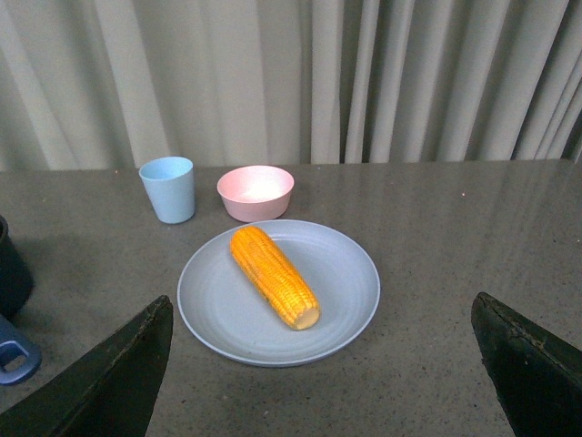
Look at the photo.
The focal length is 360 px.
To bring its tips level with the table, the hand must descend 23 cm.
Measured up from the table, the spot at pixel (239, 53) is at 21 cm.
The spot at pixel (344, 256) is 2 cm above the table.
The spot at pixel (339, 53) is 21 cm above the table.
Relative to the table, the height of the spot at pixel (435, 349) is 0 cm.
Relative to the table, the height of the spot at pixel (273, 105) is 12 cm.
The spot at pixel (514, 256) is 0 cm above the table.
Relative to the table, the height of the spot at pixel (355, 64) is 19 cm.
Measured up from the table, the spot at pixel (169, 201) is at 4 cm.
